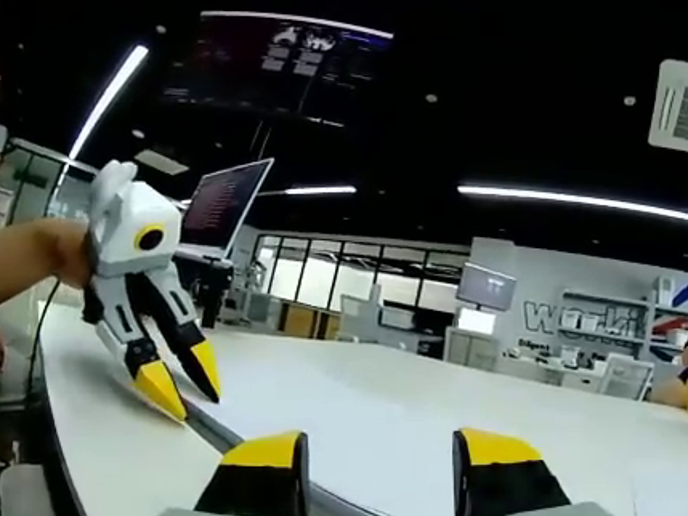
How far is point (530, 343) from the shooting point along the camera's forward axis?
458.6 cm

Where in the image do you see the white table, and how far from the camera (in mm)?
[587,439], 325 mm

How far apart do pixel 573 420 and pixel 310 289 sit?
17.354 feet

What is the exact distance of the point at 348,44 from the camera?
76.6cm

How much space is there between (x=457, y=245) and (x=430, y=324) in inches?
54.98

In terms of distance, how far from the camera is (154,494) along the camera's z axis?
11.7cm

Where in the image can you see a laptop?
(225,204)

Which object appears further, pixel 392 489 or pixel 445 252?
pixel 445 252

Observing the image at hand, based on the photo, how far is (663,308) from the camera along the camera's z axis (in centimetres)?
322.0

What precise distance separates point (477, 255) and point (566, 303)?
67.61 inches

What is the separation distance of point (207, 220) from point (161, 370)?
61.6 cm

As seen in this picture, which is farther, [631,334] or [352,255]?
[352,255]

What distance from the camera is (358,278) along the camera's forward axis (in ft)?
18.29

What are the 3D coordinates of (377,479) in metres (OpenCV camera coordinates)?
(0.018, 0.140, 0.180)

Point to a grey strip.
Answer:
[313,502]

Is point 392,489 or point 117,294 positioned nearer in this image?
point 392,489

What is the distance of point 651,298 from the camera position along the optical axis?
11.215ft

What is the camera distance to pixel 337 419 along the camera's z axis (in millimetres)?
296

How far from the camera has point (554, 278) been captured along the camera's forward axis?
182.52 inches

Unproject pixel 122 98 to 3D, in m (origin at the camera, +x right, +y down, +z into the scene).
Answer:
(-2.876, -2.097, 3.303)
